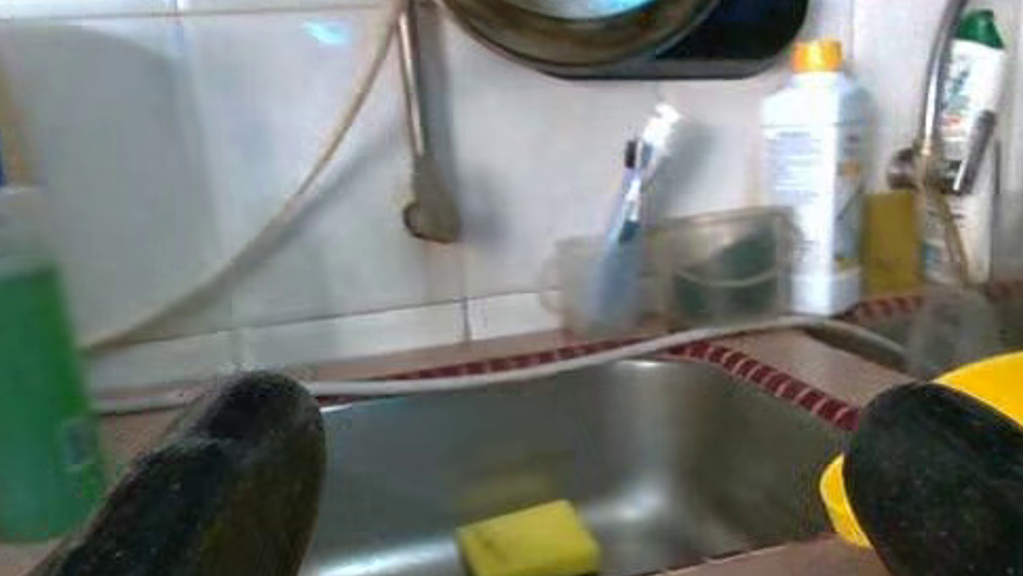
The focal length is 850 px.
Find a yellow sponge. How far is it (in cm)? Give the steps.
Position in the image: (530, 543)
Endpoints: (468, 565), (590, 534)
Span in pixels = sqrt((590 - 468)**2 + (565 - 534)**2) = 126 px
Real span ~ 9.7 cm
Depth = focal length * real span / span in pixels = 850 * 9.7 / 126 = 65.4 cm
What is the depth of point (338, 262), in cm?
68.6
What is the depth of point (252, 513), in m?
0.078
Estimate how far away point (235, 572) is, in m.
0.075
